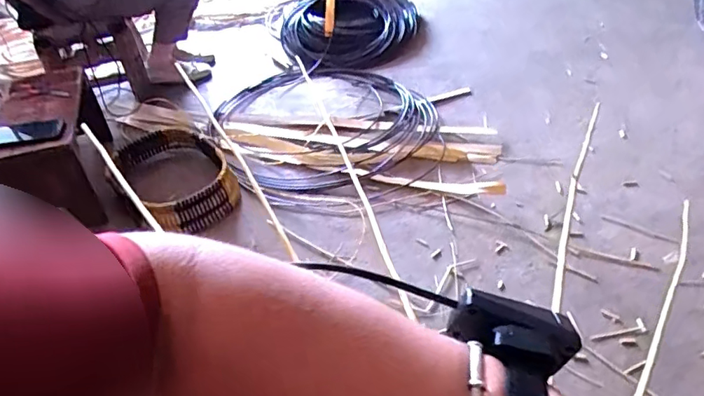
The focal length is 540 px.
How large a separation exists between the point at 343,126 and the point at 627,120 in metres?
0.880

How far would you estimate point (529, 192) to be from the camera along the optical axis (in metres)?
1.433

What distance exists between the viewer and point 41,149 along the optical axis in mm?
1300

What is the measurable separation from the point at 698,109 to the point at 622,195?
592 mm

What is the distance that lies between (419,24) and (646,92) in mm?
880

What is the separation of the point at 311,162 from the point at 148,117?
0.675 metres

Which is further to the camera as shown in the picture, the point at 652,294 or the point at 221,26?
the point at 221,26

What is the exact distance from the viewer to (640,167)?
1.480 meters

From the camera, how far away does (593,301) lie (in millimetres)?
1145

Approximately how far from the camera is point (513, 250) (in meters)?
1.296

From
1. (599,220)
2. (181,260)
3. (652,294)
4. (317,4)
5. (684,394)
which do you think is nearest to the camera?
(181,260)

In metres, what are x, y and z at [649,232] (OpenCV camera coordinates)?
(0.710, 0.082, 1.301)

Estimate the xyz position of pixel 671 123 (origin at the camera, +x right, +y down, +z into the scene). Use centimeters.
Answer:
(97.9, -22.8, 166.6)

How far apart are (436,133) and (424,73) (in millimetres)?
446

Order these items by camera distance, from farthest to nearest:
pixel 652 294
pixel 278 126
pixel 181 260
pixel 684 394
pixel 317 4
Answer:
pixel 317 4, pixel 278 126, pixel 652 294, pixel 684 394, pixel 181 260

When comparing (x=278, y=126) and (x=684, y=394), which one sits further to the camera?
(x=278, y=126)

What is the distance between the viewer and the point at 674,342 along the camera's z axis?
1.061 meters

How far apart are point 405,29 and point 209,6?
98.7cm

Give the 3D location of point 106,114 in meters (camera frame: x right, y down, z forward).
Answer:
(-0.856, -0.290, 1.870)

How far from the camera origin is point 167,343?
27.2 cm

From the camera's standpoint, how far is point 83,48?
187.8cm

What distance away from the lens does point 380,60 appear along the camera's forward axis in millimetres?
2090
